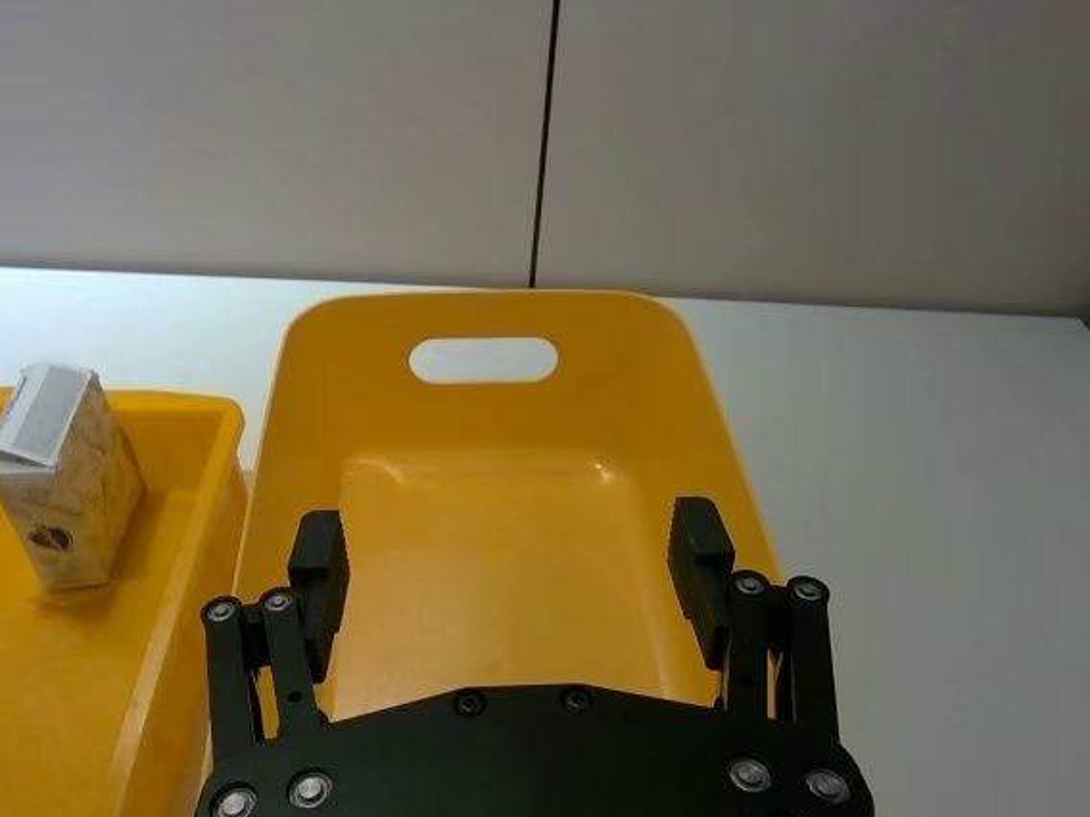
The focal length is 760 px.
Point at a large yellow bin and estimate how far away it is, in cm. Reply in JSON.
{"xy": [507, 507], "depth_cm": 44.5}
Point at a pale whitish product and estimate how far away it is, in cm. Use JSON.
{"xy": [56, 459], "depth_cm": 32.2}
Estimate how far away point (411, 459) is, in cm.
46.0
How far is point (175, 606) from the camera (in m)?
0.320
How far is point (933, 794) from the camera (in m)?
0.344
